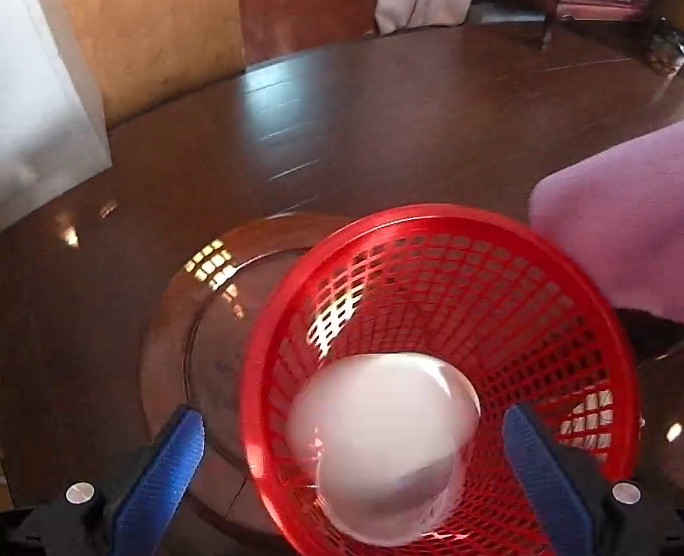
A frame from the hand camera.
How far back from the lens is the point at (200, 401), in cm?
About 32.7 cm
Along the viewing direction, how far away is the point at (266, 38), in cm?
About 149.6 cm
Could you estimate how far the point at (297, 146) is from the camera, in cm?
About 103.7 cm
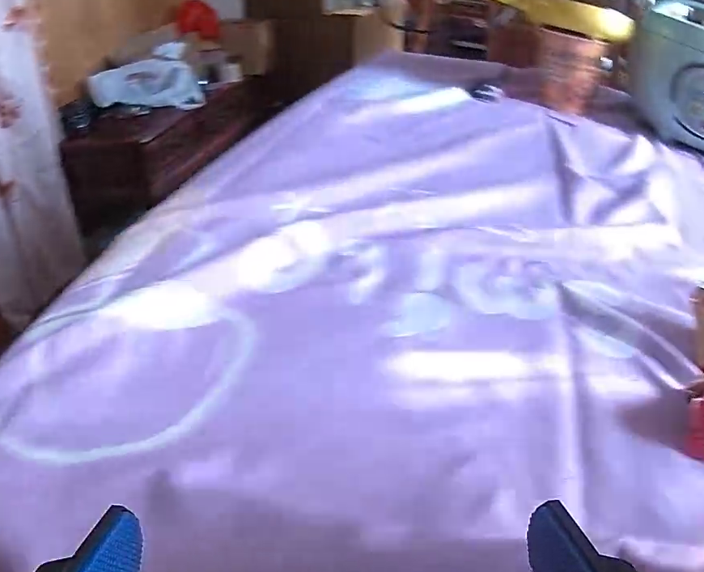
How far back from the lens is the point at (2, 264), in cm?
About 144.1 cm
Along the viewing direction, how far away is the point at (378, 168), in cm?
About 40.2 cm
Could you estimate how far the point at (192, 275) is from the camera, in cm?
About 27.5 cm
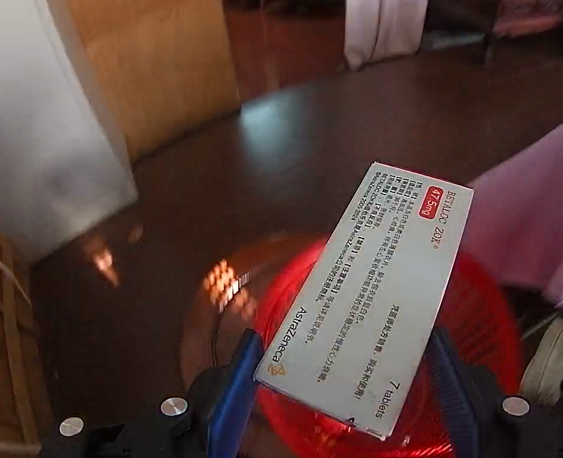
How far back from the lens is the point at (463, 64), in cm?
About 146.4 cm
Along the viewing direction, how far away is the point at (512, 97), in cm?
About 128.6 cm
Could you estimate how far the point at (290, 0) is from the camera, in cm?
About 244.3 cm
